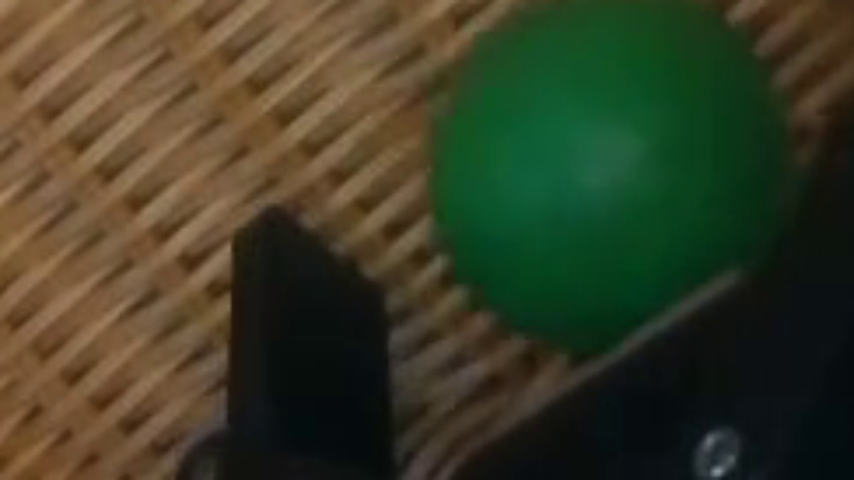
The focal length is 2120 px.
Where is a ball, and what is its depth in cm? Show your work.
Position in the image: (603, 155)
Endpoints: (448, 252), (760, 57)
Size in pixels = √((760 - 448)² + (252 - 57)²) = 368 px
Actual size ≈ 4.4 cm
Depth = focal length × actual size / size in pixels = 2120 × 4.4 / 368 = 25.3 cm
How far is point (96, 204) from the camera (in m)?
0.28
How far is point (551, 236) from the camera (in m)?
0.25
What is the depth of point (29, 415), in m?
0.30
